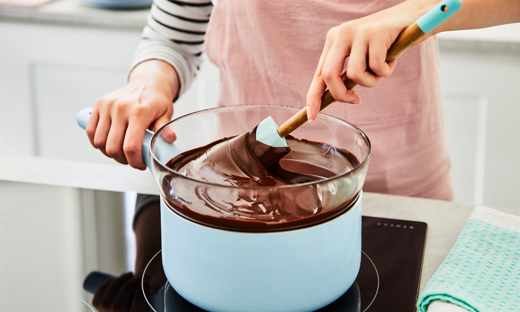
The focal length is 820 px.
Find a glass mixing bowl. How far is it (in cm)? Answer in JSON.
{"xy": [257, 198], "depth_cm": 69.4}
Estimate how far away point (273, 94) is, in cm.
110.3
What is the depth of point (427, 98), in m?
1.093
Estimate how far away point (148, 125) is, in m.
0.944
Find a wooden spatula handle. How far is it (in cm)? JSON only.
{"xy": [349, 83], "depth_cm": 77.6}
